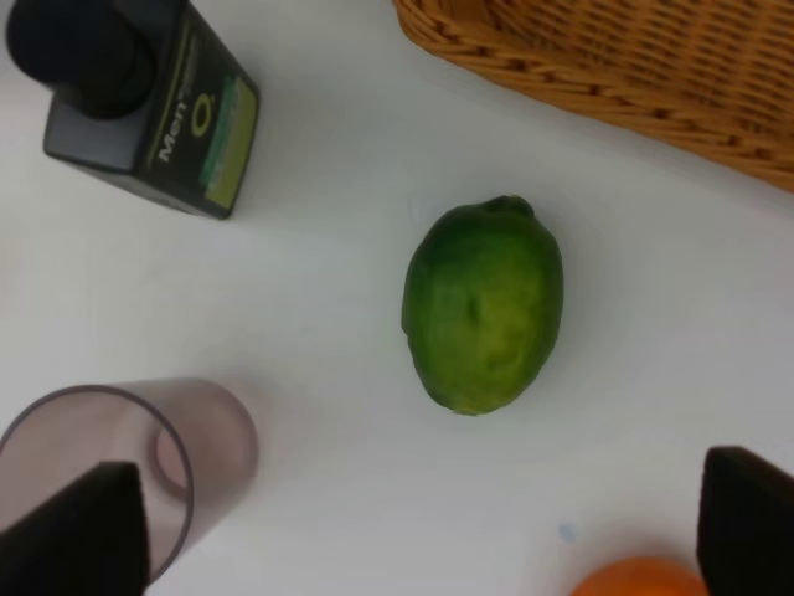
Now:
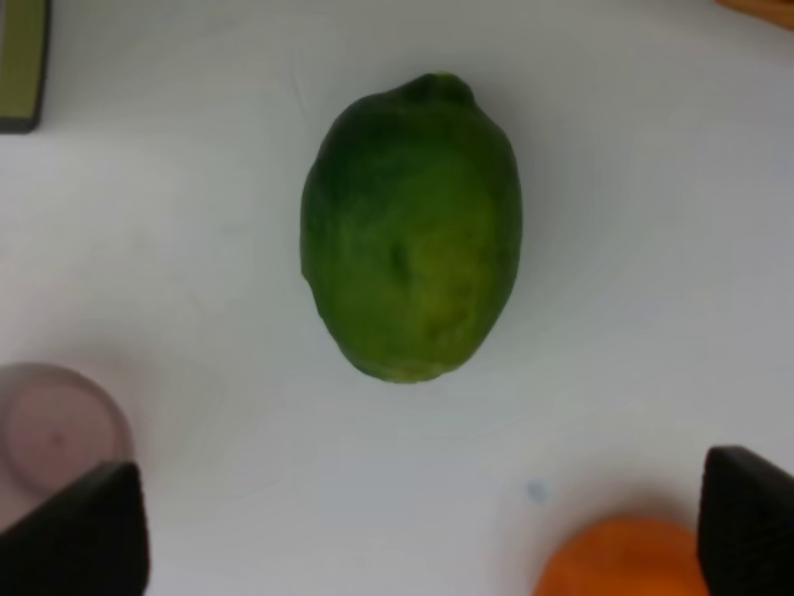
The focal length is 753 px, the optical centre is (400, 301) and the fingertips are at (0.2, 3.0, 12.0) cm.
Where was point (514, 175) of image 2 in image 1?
[559, 265]
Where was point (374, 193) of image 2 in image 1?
[460, 261]
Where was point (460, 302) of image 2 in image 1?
[514, 344]
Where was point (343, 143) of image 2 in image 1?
[441, 230]
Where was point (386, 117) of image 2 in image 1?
[472, 216]
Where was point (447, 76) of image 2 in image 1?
[516, 197]
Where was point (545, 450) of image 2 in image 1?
[576, 495]
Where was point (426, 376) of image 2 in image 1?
[484, 408]
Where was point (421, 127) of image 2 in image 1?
[495, 224]
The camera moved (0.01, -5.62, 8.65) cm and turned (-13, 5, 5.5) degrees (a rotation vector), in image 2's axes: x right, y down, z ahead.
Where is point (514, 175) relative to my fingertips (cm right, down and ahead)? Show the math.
In image 1: (559, 265)
Lens distortion: small
With the camera's turn undone = (559, 265) rotated by (13, -5, -5.5) degrees = (484, 78)
Disparity in y = 78 - 175 = -97 px
Pixels from centre = 78 - 301 = -223 px
Depth = (focal length * move down - pixels from centre * move ahead) / disparity = (753 * (-5.62) - (-223) * 8.65) / (-97) = (-4231.86 - (-1928.95)) / (-97) = -2302.91 / (-97) = 23.7 cm
Right of the camera = (x - centre x) * depth / focal length = (514 - 400) * 23.7 / 753 = 3.6 cm
Down from the camera = (y - centre y) * depth / focal length = (175 - 301) * 23.7 / 753 = -4.0 cm
Offset = (right, down, depth) - fingertips = (3.6, -4.0, 23.7) - (0.2, 3.0, 12.0) = (3.4, -7.0, 11.7) cm
Between the fingers? no
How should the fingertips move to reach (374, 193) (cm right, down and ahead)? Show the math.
In image 1: (460, 261)
Lens distortion: small
With the camera's turn undone = (460, 261) rotated by (13, -5, -5.5) degrees = (382, 82)
Disparity in y = 82 - 193 = -111 px
Pixels from centre = 82 - 301 = -219 px
Depth = (focal length * move down - pixels from centre * move ahead) / disparity = (753 * (-5.62) - (-219) * 8.65) / (-111) = (-4231.86 - (-1894.35)) / (-111) = -2337.51 / (-111) = 21.1 cm
Right of the camera = (x - centre x) * depth / focal length = (374 - 400) * 21.1 / 753 = -0.7 cm
Down from the camera = (y - centre y) * depth / focal length = (193 - 301) * 21.1 / 753 = -3.0 cm
Offset = (right, down, depth) - fingertips = (-0.7, -3.0, 21.1) - (0.2, 3.0, 12.0) = (-0.9, -6.0, 9.1) cm
Between the fingers? no
